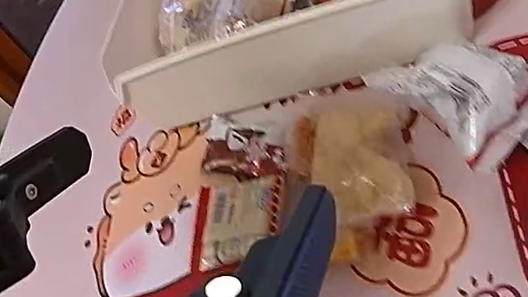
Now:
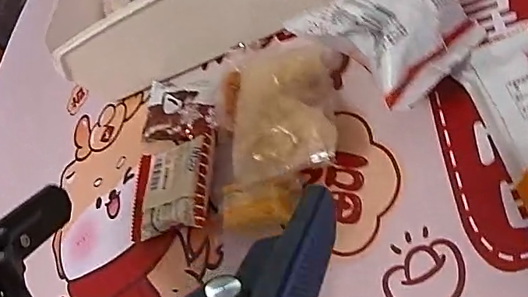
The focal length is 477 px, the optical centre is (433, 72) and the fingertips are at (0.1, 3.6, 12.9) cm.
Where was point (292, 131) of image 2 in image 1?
[374, 182]
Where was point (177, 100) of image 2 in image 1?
[243, 138]
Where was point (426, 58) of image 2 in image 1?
[502, 125]
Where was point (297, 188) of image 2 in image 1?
[370, 231]
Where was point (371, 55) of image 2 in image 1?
[450, 118]
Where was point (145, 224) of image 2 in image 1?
[206, 255]
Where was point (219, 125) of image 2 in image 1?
[289, 167]
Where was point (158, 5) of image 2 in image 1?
[234, 47]
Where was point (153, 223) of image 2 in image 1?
[217, 256]
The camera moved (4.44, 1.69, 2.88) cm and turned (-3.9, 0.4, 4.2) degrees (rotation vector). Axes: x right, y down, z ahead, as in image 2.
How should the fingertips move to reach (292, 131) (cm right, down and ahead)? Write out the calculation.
Match in image 1: (374, 182)
Lens distortion: small
Corrected for the turn = (374, 182) rotated by (3.9, -0.4, -4.2) degrees = (378, 152)
Parallax in x = 378 - 292 = 86 px
Pixels from centre = 378 - 433 = -55 px
Depth = (focal length × move right - pixels from centre × move ahead) / parallax = (477 × 4.44 - (-55) × 2.88) / 86 = (2117.88 - (-158.4)) / 86 = 2276.28 / 86 = 26.5 cm
Right of the camera ≈ -8.1 cm
Down from the camera ≈ 3.4 cm
Offset = (right, down, depth) - fingertips = (-8.1, 3.4, 26.5) - (0.1, 3.6, 12.9) = (-8.2, -0.2, 13.6) cm
If I closed now, would that point be between the fingertips? no
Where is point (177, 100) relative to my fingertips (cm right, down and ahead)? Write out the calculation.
Match in image 1: (243, 138)
Lens distortion: too large to triangulate
Depth by eye ≈ 31.8 cm
Right of the camera ≈ -19.0 cm
Down from the camera ≈ 2.1 cm
Offset = (right, down, depth) - fingertips = (-19.0, 2.1, 31.8) - (0.1, 3.6, 12.9) = (-19.1, -1.5, 18.9) cm
If I closed now, would that point be between the fingertips? no
